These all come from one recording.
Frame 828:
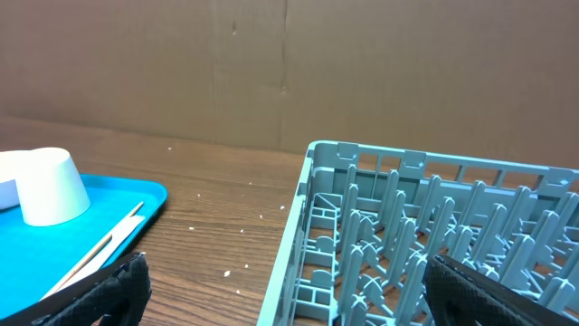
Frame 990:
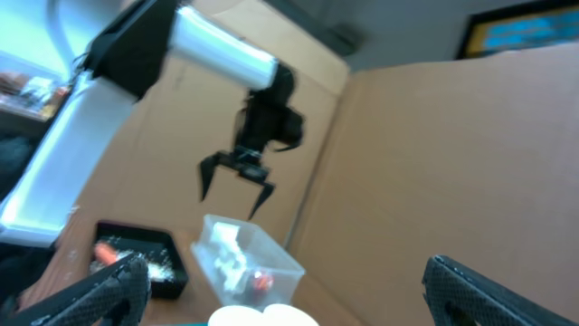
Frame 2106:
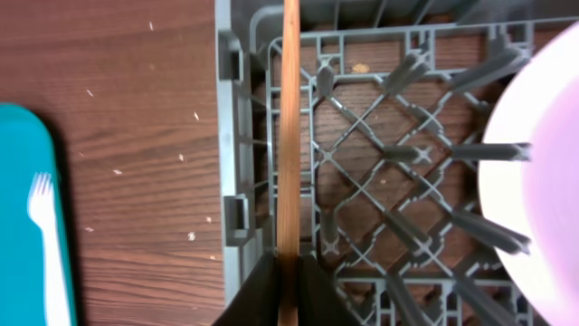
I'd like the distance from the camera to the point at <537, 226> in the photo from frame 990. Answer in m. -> 0.552
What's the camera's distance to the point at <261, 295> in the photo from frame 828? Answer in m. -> 0.306
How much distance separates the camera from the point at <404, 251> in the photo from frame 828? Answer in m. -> 0.289
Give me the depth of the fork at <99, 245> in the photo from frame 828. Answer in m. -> 0.340
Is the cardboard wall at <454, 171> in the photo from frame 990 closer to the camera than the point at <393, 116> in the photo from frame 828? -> No
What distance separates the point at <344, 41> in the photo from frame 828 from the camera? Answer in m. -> 0.536
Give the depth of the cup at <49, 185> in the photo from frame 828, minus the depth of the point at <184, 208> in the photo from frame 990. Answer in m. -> -0.611
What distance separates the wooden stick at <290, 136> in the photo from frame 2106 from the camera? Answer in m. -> 0.098
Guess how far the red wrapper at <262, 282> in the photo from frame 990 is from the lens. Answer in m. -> 0.646
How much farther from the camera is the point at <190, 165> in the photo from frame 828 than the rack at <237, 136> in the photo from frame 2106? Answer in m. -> 0.386
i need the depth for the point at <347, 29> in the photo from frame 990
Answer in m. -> 2.395
